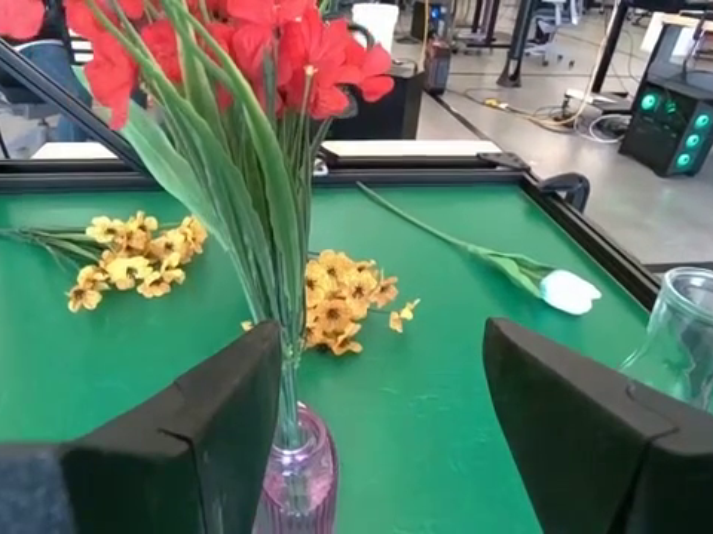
Report the depth value at pixel x=52, y=260.
[a] 91 centimeters
[b] 47 centimeters
[c] 332 centimeters
[d] 174 centimeters

b

In this image, is pixel x=349, y=252 over 30 centimeters away from the camera?
[a] Yes
[b] No

a

Find the distance between pixel x=456, y=380 and the camera.
[a] 83 centimeters
[b] 38 centimeters

b

From the viewpoint of this shot, is pixel x=323, y=436 under 30 centimeters away?
[a] Yes
[b] No

a

Can you tell how far pixel x=689, y=97 is from the camera?
[a] 301 centimeters
[b] 184 centimeters

a

how far away is pixel x=70, y=260 from the camera in this shot
[a] 47 centimeters
[b] 68 centimeters
[c] 32 centimeters

a

Work out how far pixel x=49, y=304 is from the camera's viewpoint.
[a] 42 centimeters
[b] 90 centimeters
[c] 194 centimeters

a

